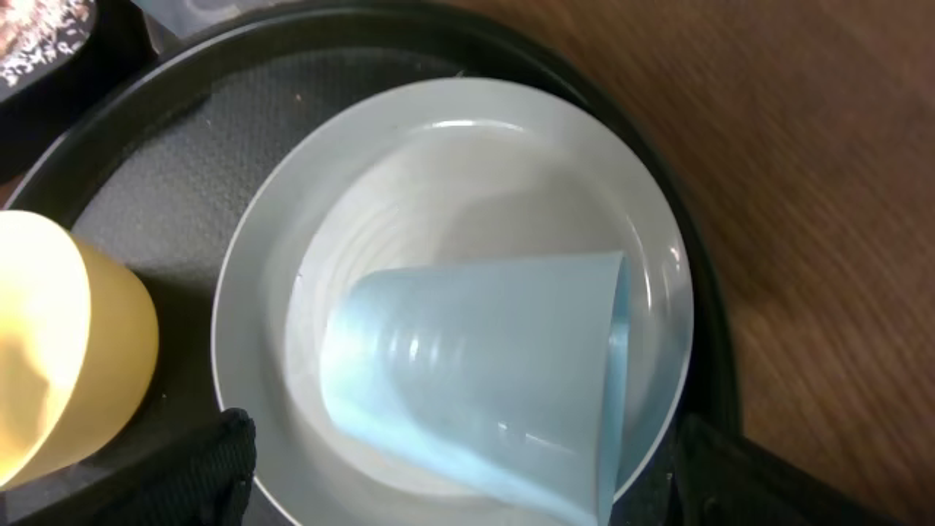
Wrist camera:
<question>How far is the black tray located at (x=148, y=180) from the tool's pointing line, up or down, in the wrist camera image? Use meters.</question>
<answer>0.004 up</answer>
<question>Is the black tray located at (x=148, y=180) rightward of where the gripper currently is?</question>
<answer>no</answer>
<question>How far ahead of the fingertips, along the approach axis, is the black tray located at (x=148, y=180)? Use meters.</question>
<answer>0.180</answer>
